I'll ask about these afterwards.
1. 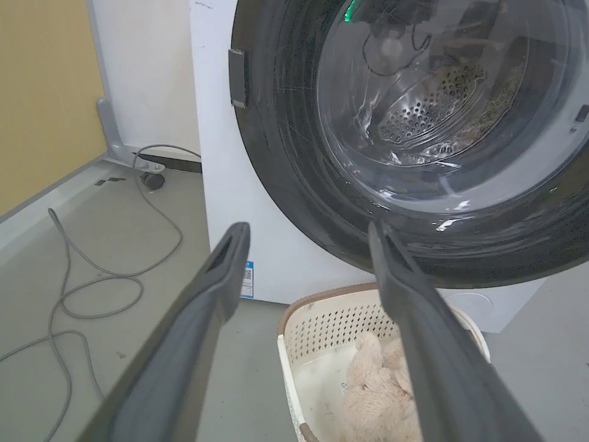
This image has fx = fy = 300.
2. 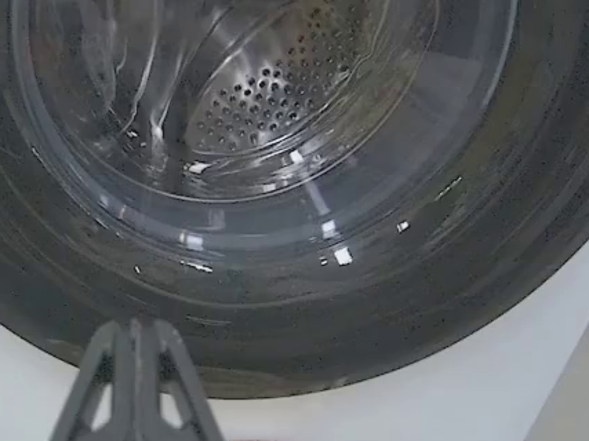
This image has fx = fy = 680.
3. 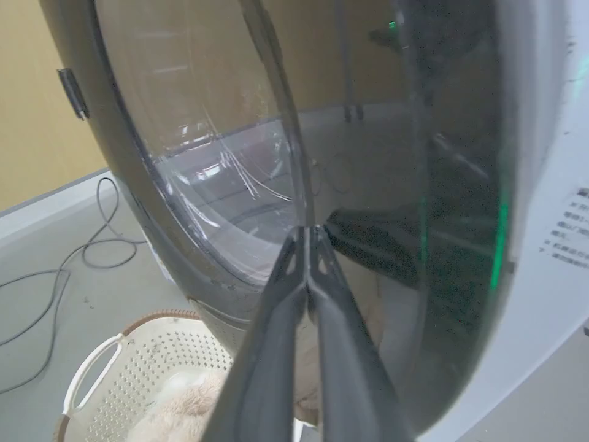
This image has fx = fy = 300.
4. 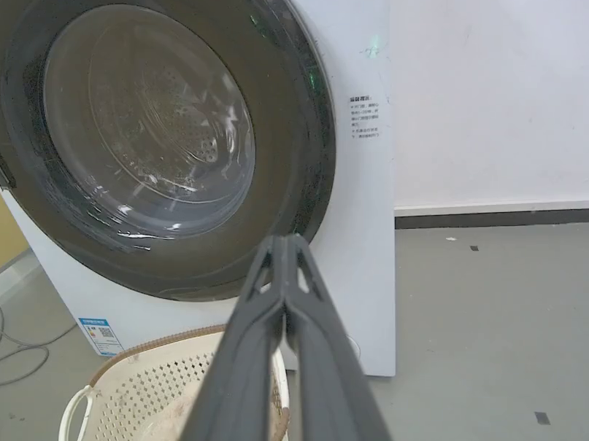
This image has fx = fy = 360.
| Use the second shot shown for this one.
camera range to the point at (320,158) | 0.517 m |
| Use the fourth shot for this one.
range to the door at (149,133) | 0.499 m |
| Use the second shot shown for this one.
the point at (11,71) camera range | 0.410 m |
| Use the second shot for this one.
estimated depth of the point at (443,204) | 0.497 m |
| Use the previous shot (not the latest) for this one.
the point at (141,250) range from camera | 0.814 m |
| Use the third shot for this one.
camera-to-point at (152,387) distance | 0.523 m |
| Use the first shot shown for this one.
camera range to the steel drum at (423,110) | 0.407 m |
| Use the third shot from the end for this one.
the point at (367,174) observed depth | 0.523 m |
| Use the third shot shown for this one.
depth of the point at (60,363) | 0.577 m |
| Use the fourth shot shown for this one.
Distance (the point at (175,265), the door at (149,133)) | 0.194 m |
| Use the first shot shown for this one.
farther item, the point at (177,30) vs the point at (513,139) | the point at (177,30) |
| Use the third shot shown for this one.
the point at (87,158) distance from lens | 0.980 m |
